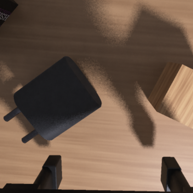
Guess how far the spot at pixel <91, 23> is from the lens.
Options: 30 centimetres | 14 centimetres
14 centimetres
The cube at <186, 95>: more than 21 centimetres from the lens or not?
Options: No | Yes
No
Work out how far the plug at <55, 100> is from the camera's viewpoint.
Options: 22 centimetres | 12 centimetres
12 centimetres
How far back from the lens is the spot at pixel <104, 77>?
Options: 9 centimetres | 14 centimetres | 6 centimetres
14 centimetres
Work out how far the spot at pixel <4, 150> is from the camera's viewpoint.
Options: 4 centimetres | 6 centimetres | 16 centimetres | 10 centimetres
16 centimetres
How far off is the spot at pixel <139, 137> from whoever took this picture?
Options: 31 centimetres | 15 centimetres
15 centimetres
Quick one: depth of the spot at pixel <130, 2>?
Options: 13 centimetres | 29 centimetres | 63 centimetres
13 centimetres
